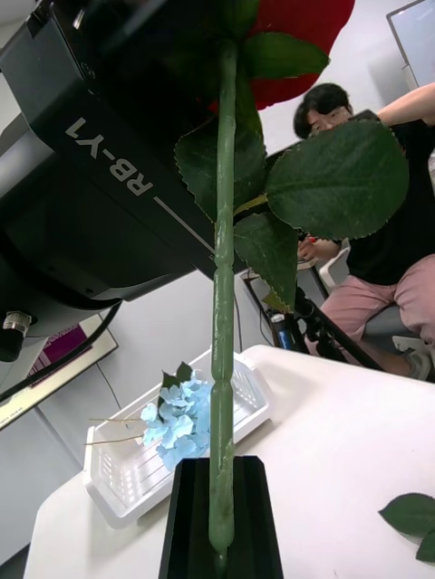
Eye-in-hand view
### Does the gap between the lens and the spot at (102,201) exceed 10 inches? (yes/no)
No.

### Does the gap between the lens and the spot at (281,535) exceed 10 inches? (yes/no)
Yes.

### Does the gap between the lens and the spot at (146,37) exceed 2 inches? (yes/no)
Yes.

